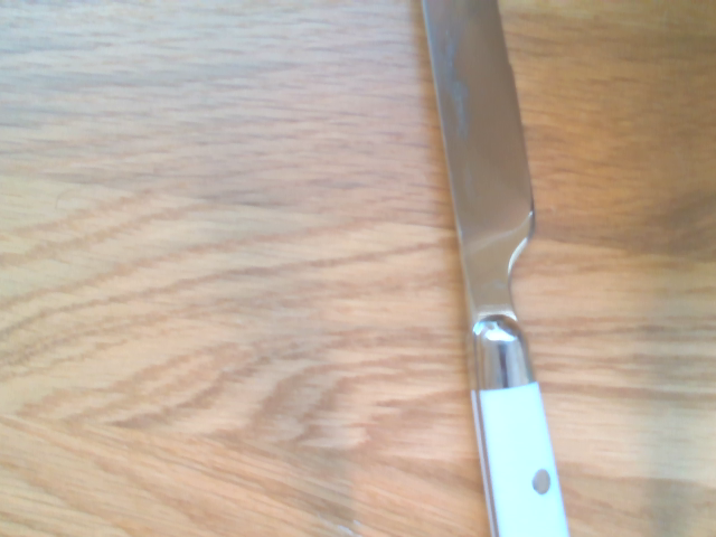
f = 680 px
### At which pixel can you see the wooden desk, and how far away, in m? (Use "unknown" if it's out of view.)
<203, 281>, 0.142 m

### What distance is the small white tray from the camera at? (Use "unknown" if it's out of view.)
unknown

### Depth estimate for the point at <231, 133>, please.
Somewhere near 0.143 m.

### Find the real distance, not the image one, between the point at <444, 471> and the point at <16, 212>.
About 0.104 m, straight-line.

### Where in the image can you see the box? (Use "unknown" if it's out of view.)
unknown

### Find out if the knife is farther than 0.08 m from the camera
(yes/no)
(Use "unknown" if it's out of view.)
yes

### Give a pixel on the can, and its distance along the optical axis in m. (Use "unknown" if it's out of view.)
unknown

